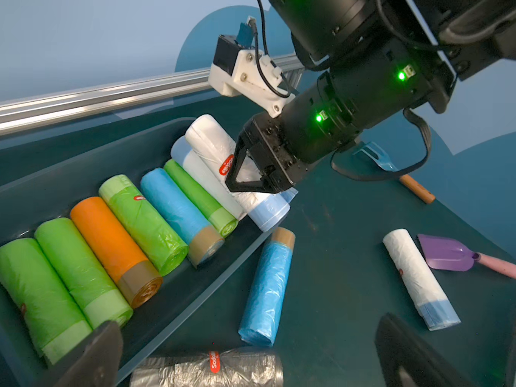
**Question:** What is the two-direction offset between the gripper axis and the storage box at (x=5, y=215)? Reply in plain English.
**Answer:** Move the gripper 11.1 inches to the left and 3.3 inches down.

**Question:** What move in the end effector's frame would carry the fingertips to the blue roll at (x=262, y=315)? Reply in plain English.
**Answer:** In the end effector's frame, the offset from the fingertips to the blue roll at (x=262, y=315) is 0.8 inches to the right, 7.2 inches down and 5.4 inches forward.

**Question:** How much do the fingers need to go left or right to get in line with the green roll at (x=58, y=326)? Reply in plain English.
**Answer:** 7.1 inches to the left, approximately.

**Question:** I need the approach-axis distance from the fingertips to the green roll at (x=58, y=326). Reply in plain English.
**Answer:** Estimated 3.7 inches.

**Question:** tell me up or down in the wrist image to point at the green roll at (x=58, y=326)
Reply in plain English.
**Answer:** Nudge it down.

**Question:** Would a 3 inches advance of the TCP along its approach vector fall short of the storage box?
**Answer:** Yes

